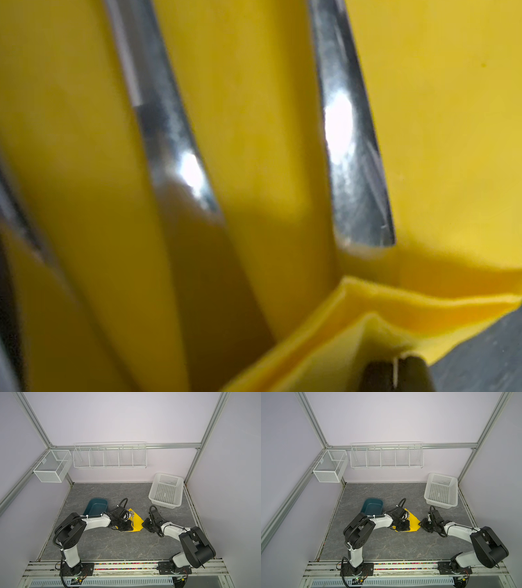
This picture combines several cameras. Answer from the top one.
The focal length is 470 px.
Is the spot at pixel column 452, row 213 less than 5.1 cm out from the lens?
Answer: No.
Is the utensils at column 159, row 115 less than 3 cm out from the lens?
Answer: No.
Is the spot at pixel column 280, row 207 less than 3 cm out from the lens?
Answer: No.
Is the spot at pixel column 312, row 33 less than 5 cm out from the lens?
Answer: No.
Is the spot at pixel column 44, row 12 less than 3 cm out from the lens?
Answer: No.
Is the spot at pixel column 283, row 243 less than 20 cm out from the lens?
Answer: Yes.
